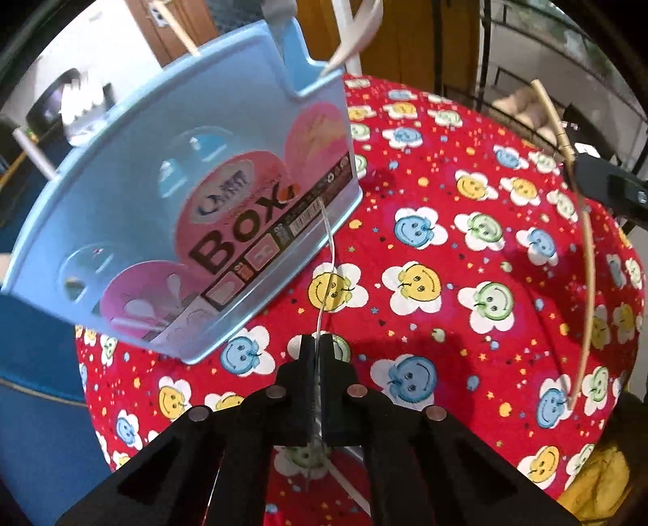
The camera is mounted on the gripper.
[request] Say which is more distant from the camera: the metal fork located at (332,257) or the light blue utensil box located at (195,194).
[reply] metal fork
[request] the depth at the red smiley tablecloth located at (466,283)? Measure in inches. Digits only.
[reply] 5.6
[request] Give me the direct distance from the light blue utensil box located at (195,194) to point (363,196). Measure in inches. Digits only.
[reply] 5.5
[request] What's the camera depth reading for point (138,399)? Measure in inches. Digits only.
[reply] 6.0
